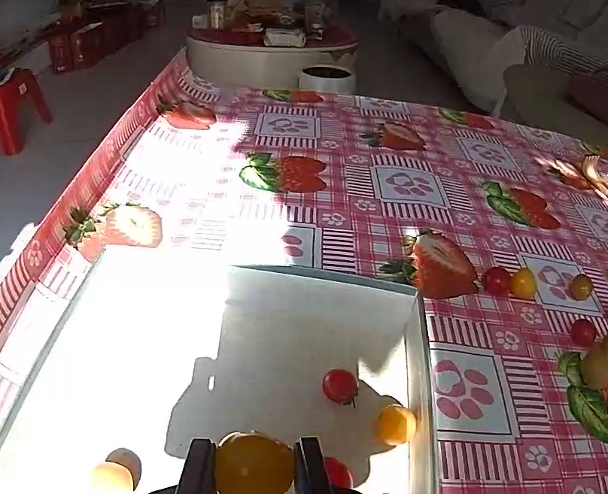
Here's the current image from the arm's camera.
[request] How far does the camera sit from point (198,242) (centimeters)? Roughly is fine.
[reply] 36
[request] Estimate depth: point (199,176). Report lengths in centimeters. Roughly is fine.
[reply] 44
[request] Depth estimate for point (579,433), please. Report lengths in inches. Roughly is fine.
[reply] 10
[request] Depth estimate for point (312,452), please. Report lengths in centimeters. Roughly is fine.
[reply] 11
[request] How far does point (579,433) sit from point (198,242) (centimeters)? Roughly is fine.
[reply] 31
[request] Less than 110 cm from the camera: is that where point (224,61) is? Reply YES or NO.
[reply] NO
